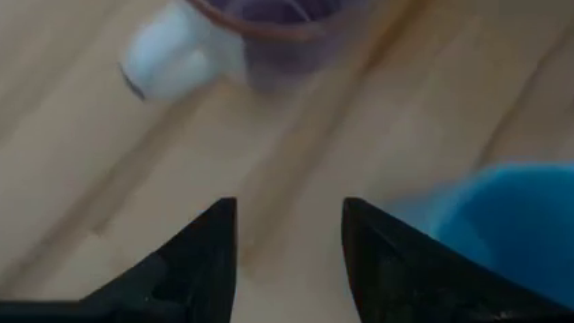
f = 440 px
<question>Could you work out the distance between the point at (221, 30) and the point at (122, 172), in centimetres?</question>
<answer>11.4 cm</answer>
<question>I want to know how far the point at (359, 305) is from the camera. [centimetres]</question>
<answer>9.7 cm</answer>
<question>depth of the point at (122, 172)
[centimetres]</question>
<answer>21.8 cm</answer>
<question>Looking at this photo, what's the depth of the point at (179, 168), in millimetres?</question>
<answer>222 mm</answer>
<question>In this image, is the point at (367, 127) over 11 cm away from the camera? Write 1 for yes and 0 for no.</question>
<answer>1</answer>
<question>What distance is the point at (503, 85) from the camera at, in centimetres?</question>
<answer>25.5 cm</answer>
